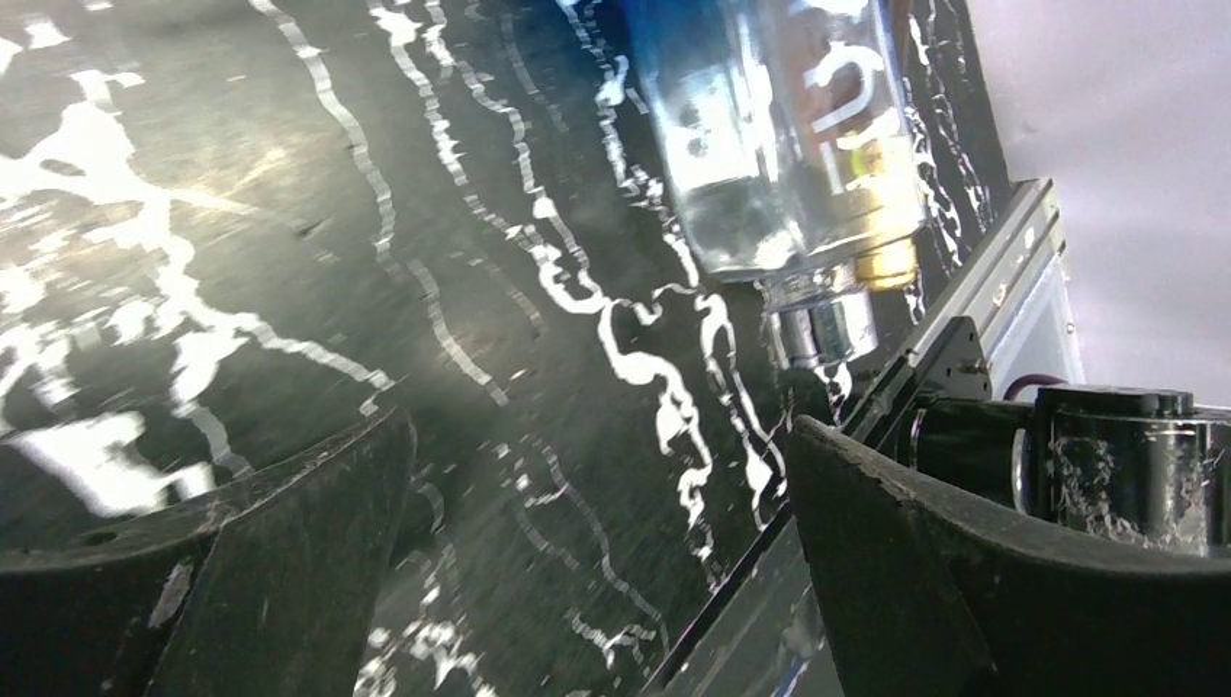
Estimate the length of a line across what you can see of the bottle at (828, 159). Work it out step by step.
Actual span ≈ 7.6 cm
Edge pixels: (673, 194), (912, 141)
Apparent span = √((912 - 673)² + (194 - 141)²) = 245 px
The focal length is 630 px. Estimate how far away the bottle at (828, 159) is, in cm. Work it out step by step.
Depth = focal length × actual span / apparent span = 630 × 7.6 / 245 = 19.5 cm
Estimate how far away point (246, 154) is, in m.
0.16
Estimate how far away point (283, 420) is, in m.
0.17
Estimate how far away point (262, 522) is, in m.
0.09
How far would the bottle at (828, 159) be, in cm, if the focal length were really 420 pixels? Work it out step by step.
Depth = focal length × actual span / apparent span = 420 × 7.6 / 245 = 13.0 cm
